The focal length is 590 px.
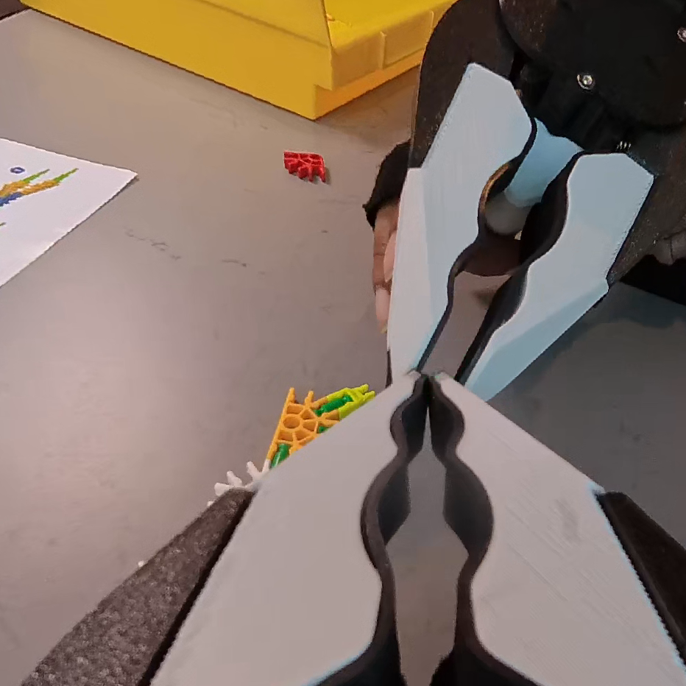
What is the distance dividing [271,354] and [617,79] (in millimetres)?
168

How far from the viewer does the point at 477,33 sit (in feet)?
0.630

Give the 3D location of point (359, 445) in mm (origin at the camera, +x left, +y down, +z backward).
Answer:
(-4, 20, -107)

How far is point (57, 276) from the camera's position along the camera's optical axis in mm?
305

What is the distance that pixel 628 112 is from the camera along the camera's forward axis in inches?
7.29

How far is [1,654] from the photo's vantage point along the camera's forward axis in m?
0.172

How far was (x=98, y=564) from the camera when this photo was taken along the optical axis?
194 mm

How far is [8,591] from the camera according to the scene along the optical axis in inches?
7.35

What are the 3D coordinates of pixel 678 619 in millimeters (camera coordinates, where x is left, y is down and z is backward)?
(-42, 35, -64)

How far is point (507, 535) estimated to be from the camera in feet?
0.270

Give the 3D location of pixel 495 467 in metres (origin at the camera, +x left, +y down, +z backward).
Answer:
(-0.027, 0.022, -0.098)

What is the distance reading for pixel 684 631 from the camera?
2.47 inches

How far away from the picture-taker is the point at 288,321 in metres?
0.291
